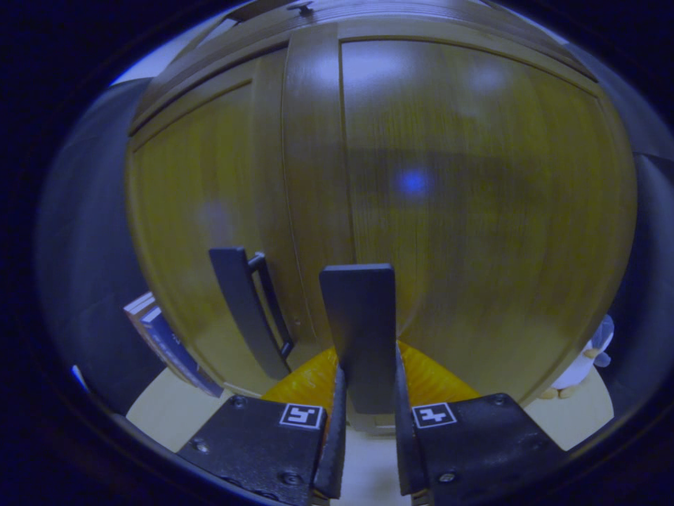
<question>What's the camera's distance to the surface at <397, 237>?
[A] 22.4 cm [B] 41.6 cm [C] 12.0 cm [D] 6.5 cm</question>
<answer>C</answer>
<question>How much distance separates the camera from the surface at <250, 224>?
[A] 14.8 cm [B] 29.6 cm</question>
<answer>A</answer>
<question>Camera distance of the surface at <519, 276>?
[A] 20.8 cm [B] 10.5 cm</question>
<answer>B</answer>
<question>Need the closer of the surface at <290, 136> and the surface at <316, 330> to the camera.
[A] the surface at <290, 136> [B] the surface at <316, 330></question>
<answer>A</answer>
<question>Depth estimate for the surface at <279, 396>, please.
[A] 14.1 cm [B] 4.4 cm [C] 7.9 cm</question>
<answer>C</answer>
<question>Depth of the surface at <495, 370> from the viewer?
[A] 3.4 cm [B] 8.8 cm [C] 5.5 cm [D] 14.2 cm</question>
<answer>D</answer>
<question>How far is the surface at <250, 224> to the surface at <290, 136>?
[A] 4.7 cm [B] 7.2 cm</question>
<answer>B</answer>
